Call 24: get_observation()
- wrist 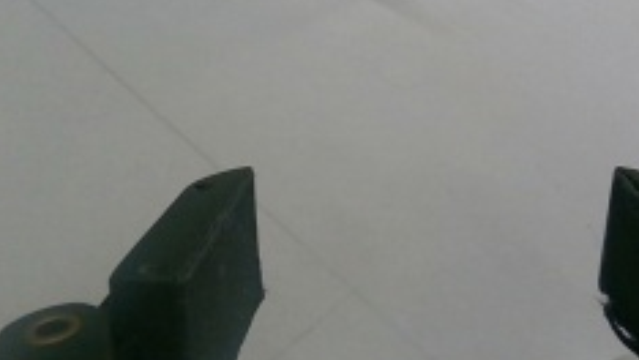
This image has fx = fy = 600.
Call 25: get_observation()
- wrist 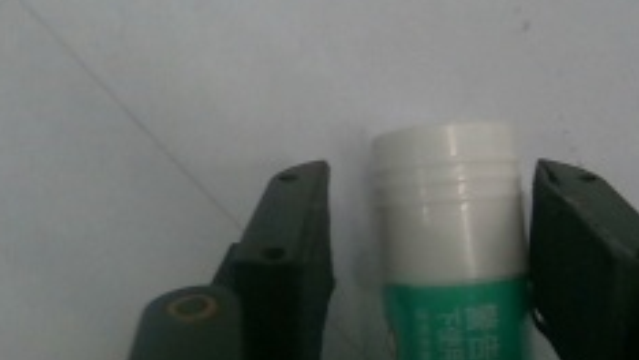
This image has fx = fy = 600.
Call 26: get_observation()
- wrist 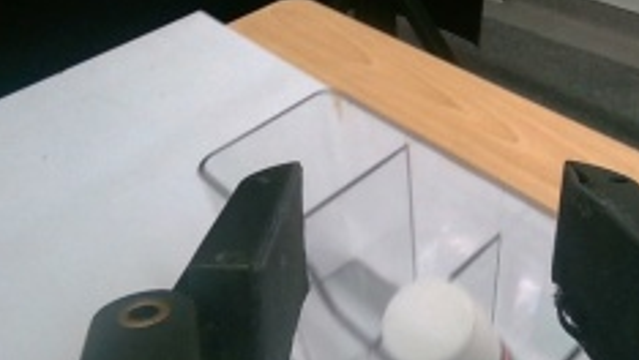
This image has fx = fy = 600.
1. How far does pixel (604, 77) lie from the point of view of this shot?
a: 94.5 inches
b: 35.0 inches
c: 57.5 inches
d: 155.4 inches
c
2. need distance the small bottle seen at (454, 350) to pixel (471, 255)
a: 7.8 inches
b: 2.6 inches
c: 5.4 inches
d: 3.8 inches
b
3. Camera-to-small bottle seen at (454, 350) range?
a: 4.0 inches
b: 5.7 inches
b
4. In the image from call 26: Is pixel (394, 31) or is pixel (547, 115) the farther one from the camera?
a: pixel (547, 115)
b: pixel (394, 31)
b
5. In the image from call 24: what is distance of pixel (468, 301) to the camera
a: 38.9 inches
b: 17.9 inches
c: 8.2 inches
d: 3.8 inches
c
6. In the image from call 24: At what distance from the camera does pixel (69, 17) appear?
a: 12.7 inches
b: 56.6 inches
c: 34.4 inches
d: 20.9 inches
a
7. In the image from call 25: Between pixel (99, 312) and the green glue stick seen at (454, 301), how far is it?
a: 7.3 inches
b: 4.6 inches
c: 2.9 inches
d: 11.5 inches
c
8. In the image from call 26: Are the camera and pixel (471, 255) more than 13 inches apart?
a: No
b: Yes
a
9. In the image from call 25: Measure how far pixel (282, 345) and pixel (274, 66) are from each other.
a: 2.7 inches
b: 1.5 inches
a
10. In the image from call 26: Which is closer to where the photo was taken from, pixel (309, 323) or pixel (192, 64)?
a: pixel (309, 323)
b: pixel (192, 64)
a
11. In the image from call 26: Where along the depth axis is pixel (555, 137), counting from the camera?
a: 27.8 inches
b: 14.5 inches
b
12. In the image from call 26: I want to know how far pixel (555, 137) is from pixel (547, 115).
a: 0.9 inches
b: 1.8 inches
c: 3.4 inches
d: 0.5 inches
a
